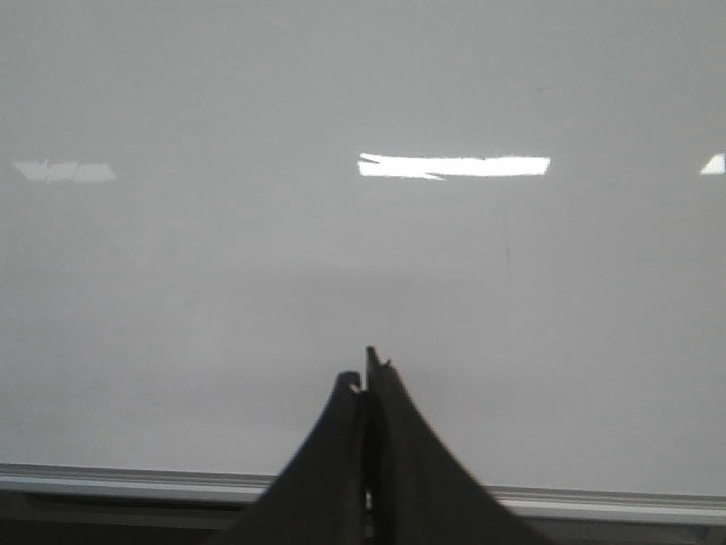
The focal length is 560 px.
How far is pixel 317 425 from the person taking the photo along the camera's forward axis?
0.297 feet

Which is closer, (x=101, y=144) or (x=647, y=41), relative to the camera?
(x=647, y=41)

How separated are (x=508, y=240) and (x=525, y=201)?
1.00 inches

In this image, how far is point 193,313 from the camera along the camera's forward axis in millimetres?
361

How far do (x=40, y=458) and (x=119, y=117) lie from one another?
0.233 m

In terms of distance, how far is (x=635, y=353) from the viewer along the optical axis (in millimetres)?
340

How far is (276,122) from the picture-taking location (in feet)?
1.152

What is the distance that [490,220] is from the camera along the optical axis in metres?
0.342

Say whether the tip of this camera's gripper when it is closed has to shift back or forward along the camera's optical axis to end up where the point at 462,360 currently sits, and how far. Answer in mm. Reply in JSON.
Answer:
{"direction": "forward", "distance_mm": 233}

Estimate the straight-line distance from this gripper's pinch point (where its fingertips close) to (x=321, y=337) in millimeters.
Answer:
240

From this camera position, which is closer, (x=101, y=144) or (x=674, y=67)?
(x=674, y=67)

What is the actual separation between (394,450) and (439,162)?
0.913 feet

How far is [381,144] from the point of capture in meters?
0.346

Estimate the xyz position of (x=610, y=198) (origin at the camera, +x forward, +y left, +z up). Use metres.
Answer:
(0.336, -0.150, 0.037)

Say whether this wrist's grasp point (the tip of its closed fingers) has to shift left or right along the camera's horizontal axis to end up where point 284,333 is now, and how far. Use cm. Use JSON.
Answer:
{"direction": "left", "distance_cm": 5.1}

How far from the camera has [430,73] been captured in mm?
341

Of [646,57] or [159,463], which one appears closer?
[646,57]

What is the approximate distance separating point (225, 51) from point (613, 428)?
0.335m

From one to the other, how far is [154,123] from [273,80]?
8.1 cm

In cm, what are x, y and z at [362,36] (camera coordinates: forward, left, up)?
(34.4, -0.2, 13.6)

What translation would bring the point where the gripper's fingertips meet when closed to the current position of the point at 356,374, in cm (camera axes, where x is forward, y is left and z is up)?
(-0.5, 0.4, 0.9)

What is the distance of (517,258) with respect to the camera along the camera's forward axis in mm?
342

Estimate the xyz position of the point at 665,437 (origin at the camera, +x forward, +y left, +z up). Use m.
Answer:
(0.344, -0.186, -0.109)

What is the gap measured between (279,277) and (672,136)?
250 millimetres

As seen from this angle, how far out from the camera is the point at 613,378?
343mm
